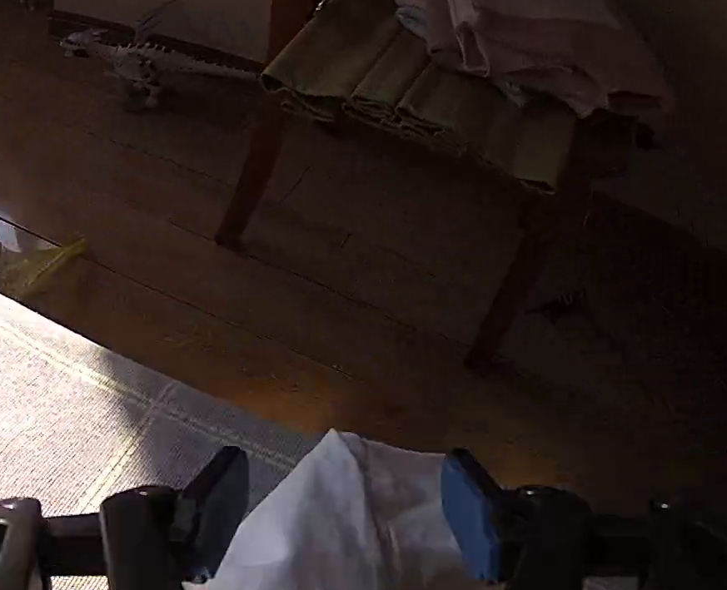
(1) Could you estimate how far the spot at pixel (351,75) is from the camera, in mm?
Solution: ~581 mm.
(2) Could you estimate how far the spot at pixel (511,176) is from the camera, in mm?
Solution: ~543 mm.
(3) Could you estimate how far the spot at pixel (211,161) is from the camera, in mm?
Solution: ~1087 mm.
